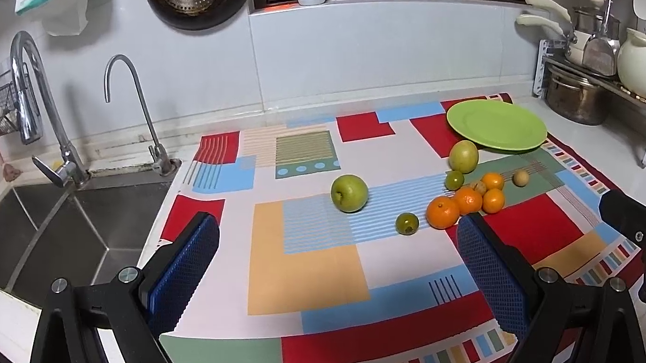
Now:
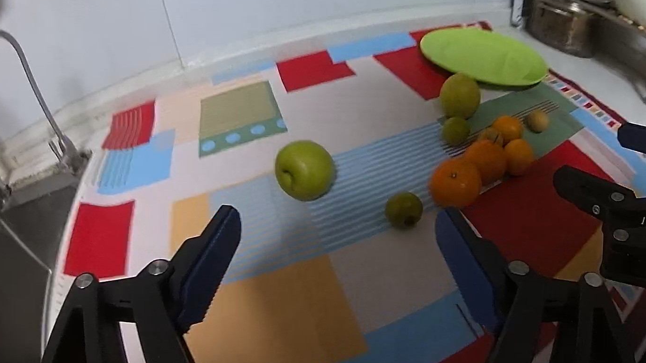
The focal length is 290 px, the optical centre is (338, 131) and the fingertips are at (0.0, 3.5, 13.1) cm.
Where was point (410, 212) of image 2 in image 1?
[410, 225]
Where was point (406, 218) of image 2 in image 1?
[406, 228]
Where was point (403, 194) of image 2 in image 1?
[407, 214]
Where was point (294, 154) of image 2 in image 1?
[345, 181]
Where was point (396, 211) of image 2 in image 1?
[401, 223]
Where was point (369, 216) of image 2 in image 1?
[386, 226]
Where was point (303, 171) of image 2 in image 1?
[349, 193]
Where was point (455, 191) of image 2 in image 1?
[441, 215]
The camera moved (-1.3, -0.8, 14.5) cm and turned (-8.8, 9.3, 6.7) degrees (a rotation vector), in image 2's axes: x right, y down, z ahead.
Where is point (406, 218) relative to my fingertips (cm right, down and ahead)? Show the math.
Same point in image 1: (406, 228)
Lens distortion: too large to triangulate
Depth by eye ≈ 19.8 cm
Right of the camera ≈ 4.9 cm
Down from the camera ≈ 6.2 cm
Offset = (right, down, depth) - fingertips = (4.9, 6.2, 19.8) - (0.0, 3.5, 13.1) = (4.9, 2.7, 6.7) cm
Would the fingertips close on that exact spot? no
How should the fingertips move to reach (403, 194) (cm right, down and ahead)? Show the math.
Same point in image 1: (407, 214)
Lens distortion: too large to triangulate
Depth by eye ≈ 20.8 cm
Right of the camera ≈ 4.9 cm
Down from the camera ≈ 4.7 cm
Offset = (right, down, depth) - fingertips = (4.9, 4.7, 20.8) - (0.0, 3.5, 13.1) = (4.9, 1.2, 7.7) cm
Would the fingertips close on that exact spot? no
